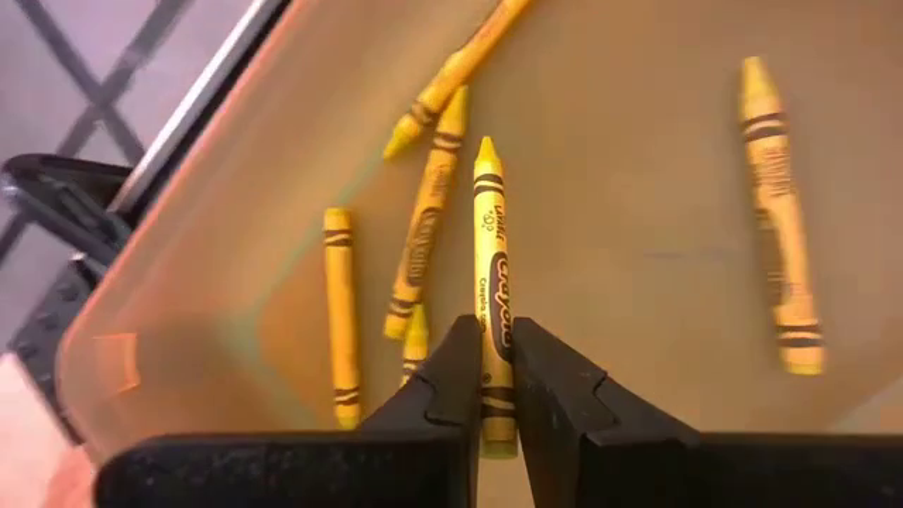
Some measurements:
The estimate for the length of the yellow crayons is 0.09 m.
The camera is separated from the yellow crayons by 0.13 m.
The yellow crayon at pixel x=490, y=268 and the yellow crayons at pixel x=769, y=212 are 0.09 m apart.
